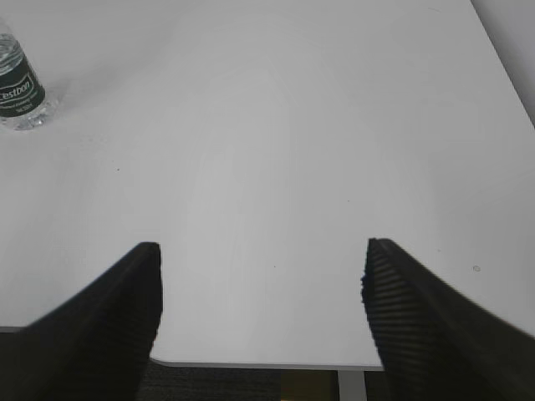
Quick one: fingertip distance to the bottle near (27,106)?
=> Approx. 43.0 centimetres
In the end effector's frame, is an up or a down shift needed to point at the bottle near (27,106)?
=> Down
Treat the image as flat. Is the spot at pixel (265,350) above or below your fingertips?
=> Below
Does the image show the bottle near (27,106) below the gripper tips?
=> No
